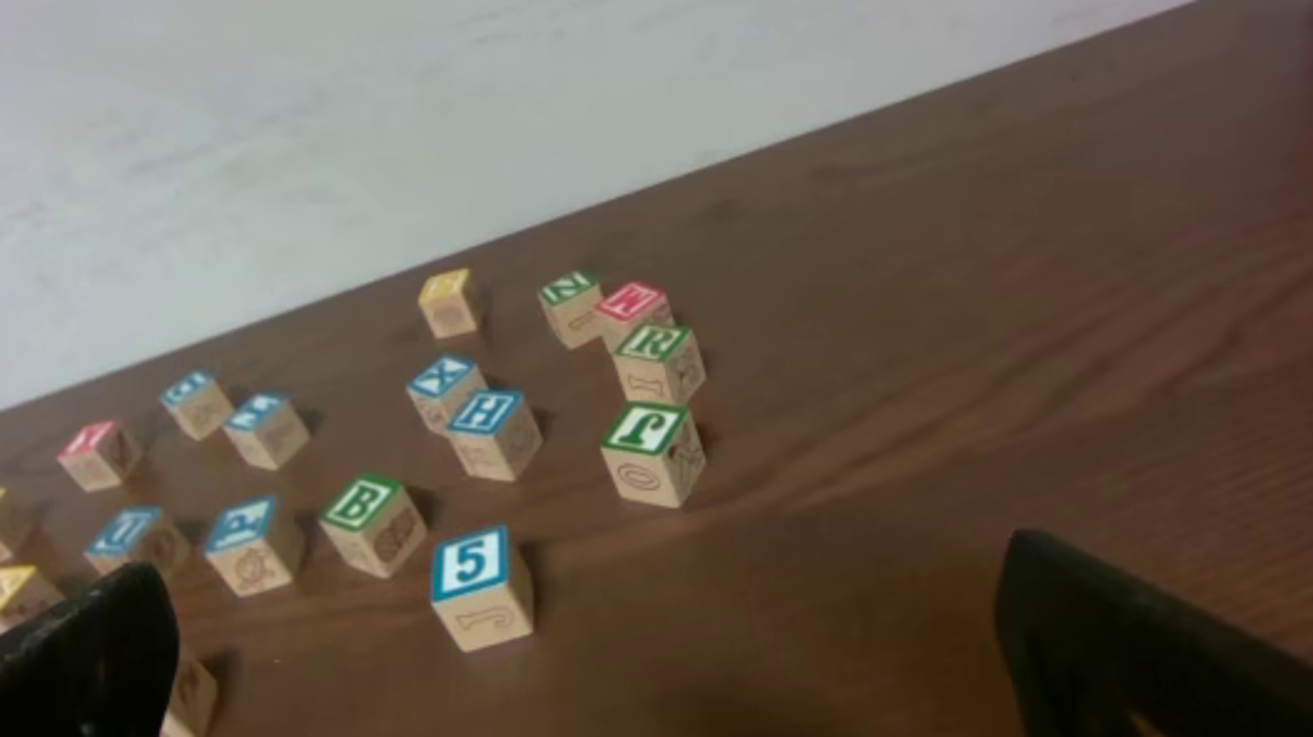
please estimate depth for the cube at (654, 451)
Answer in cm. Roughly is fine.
32 centimeters

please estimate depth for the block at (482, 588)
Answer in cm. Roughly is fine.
29 centimeters

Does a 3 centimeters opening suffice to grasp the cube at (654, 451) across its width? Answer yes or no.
no

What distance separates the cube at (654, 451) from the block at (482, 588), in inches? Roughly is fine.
3 inches

